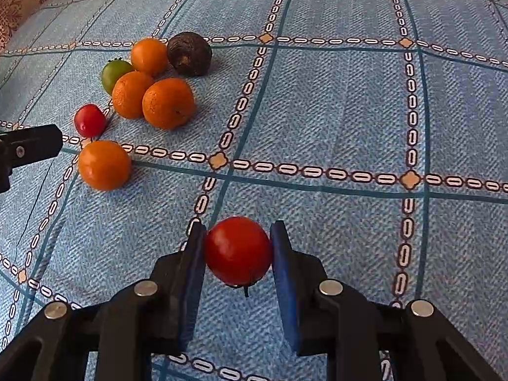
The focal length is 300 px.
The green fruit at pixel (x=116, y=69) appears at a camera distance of 9.6in.
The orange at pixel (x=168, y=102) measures 1.5in across.
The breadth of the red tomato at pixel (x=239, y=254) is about 1.0in.
